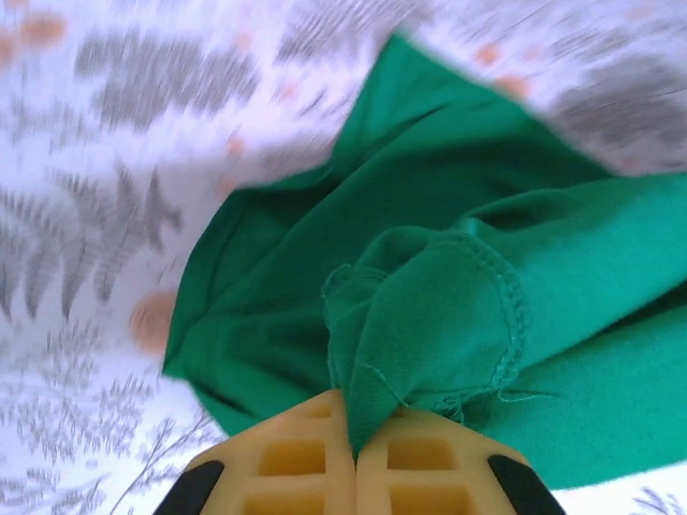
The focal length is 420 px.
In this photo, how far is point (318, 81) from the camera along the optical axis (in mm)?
330

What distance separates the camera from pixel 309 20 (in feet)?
1.137

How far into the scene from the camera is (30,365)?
238 mm

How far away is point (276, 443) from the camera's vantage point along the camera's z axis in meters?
0.071

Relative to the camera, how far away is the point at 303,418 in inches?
3.03

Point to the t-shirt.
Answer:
(430,311)

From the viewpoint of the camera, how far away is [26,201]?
0.265 meters

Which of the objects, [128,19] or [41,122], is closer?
[41,122]

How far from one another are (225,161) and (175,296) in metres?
0.101

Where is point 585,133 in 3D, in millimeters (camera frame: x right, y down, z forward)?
(207, -108, 359)

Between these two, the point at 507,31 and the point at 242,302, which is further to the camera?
the point at 507,31

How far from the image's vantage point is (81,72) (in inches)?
11.75

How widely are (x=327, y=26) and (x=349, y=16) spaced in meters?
0.023

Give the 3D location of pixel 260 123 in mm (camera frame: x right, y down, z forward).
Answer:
(-65, -100, 310)

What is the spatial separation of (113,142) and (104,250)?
3.11 inches

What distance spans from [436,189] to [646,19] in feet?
1.052

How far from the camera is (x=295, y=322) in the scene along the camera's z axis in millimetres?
259

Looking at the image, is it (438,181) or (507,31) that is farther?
(507,31)
